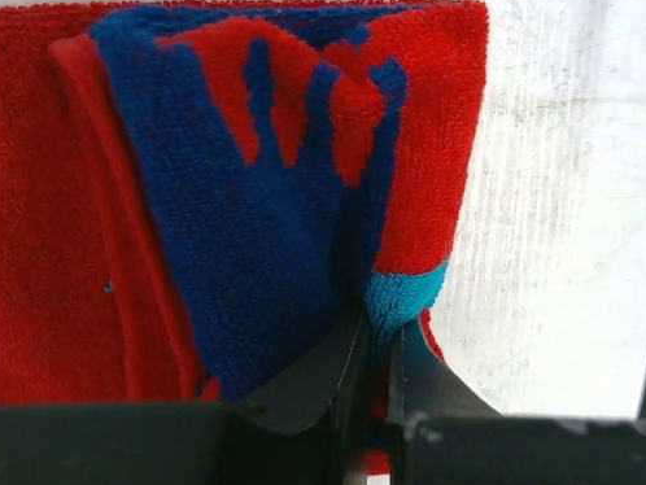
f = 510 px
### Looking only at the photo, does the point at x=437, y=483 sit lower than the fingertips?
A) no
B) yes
B

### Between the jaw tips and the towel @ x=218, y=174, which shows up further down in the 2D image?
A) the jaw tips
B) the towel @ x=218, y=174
A

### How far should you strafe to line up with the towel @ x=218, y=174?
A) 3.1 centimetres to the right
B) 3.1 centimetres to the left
B

